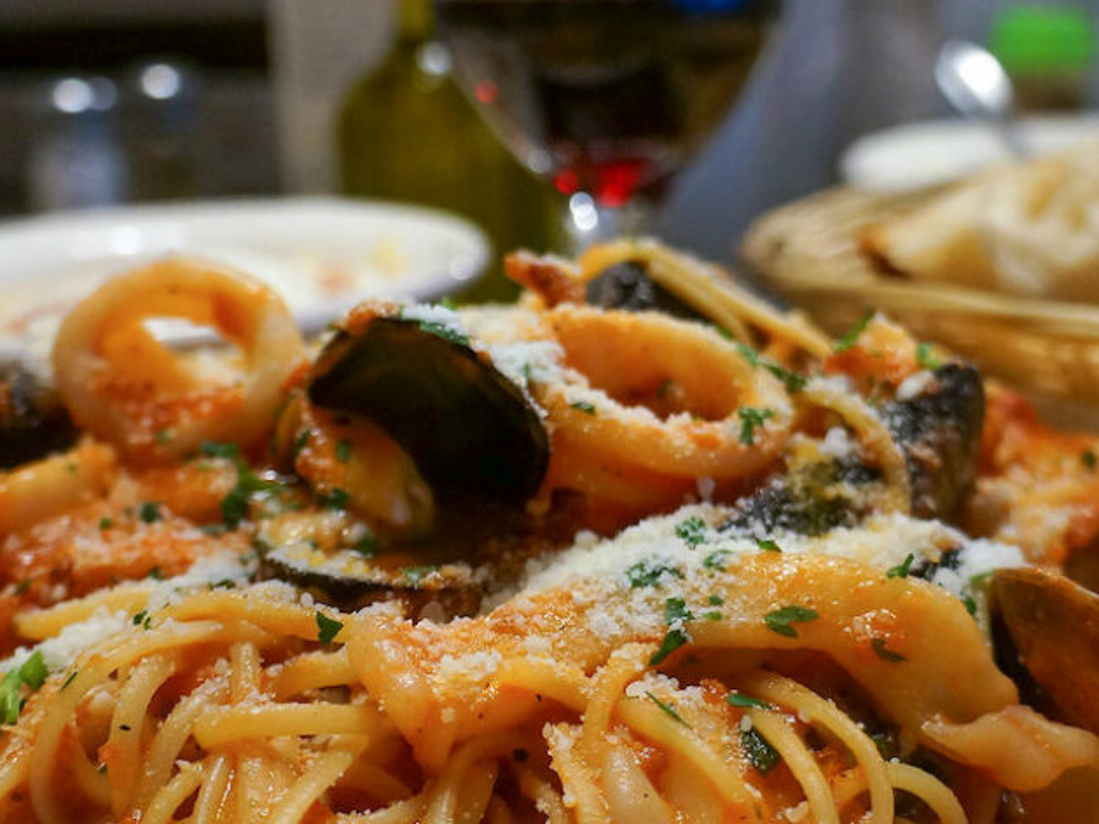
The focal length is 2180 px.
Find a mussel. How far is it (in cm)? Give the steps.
Position in the image: (437, 456)
Opposite edges: (383, 599), (441, 315)
Size in pixels = √((441 - 383)² + (599 - 315)²) = 290 px
Actual size ≈ 4.9 cm
Distance = focal length × actual size / size in pixels = 2180 × 4.9 / 290 = 36.8 cm
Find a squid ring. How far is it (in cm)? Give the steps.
Position in the image: (664, 376)
Opposite edges: (537, 388), (790, 435)
Size in pixels = √((790 - 537)² + (435 - 388)²) = 257 px
Actual size ≈ 4.4 cm
Distance = focal length × actual size / size in pixels = 2180 × 4.4 / 257 = 37.3 cm
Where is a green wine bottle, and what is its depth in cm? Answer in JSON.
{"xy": [437, 144], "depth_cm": 78.2}
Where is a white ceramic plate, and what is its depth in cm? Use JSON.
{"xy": [95, 247], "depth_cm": 64.8}
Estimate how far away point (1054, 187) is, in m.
0.536
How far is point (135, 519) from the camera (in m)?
0.391
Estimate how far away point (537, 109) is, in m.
0.547
